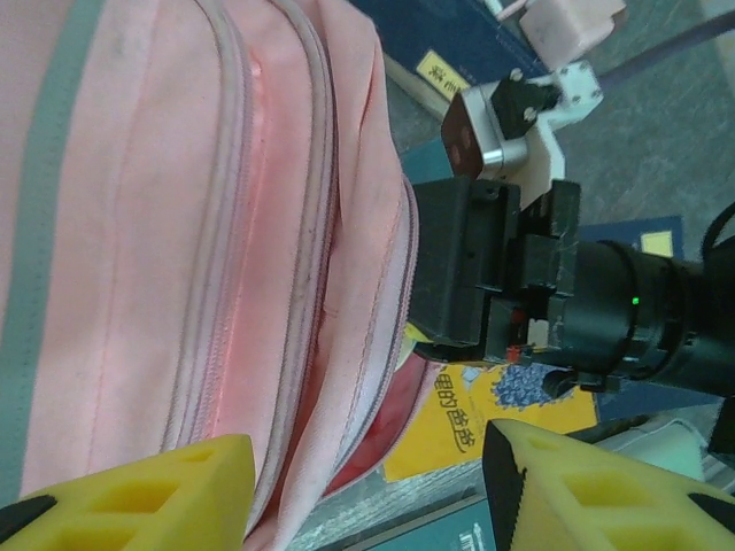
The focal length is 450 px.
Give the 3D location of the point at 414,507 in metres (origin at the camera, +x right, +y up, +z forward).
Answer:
(0.042, -0.184, 0.358)

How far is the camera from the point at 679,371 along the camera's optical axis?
0.177 metres

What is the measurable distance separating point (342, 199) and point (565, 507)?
10.8 centimetres

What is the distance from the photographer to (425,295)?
0.507ft

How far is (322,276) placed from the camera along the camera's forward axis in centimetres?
14.8

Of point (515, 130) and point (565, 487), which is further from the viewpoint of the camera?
point (515, 130)

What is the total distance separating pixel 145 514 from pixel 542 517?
2.15 inches

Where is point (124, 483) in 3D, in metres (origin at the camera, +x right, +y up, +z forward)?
(-0.037, -0.032, 0.069)

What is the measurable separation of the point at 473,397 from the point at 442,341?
0.233 metres

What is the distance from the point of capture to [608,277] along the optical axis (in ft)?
0.571

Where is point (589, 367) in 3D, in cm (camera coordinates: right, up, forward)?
(9.3, -3.7, 18.3)

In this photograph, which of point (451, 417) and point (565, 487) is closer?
point (565, 487)

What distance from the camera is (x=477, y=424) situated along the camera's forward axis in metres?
0.366

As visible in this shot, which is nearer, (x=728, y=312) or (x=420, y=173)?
(x=728, y=312)

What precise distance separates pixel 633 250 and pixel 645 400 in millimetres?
316

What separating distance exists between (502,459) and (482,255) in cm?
9.5

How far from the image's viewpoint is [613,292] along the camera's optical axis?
0.172 m

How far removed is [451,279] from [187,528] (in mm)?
113

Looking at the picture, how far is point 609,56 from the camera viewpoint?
0.494 m

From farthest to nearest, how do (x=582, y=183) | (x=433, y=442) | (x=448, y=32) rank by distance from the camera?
(x=582, y=183), (x=448, y=32), (x=433, y=442)

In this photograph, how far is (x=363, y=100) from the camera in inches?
5.80

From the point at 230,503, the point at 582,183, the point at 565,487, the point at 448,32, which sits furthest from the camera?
the point at 582,183

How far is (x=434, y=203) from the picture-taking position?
161 mm
